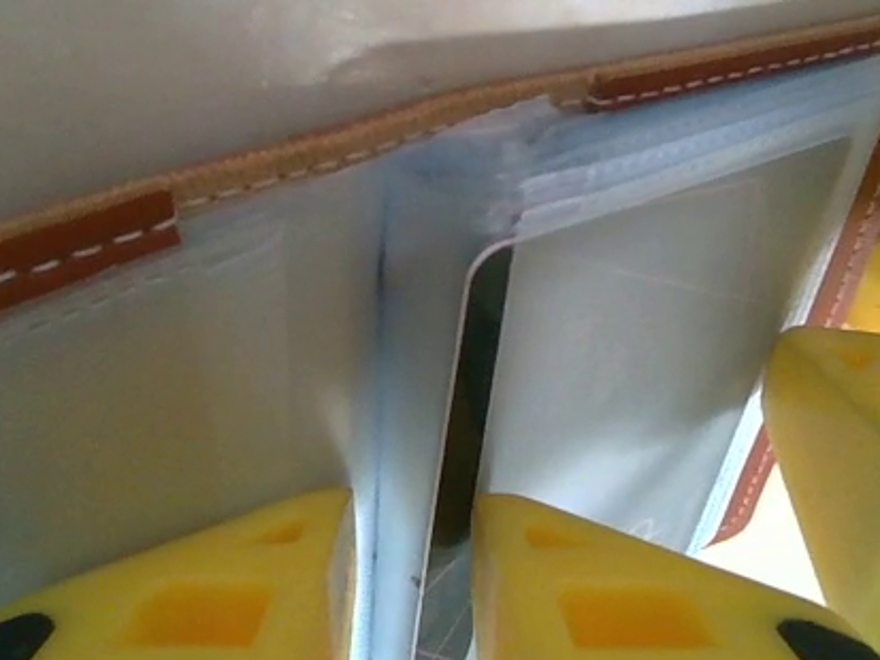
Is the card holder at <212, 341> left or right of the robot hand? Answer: Left
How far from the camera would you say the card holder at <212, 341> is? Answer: 7.5 centimetres
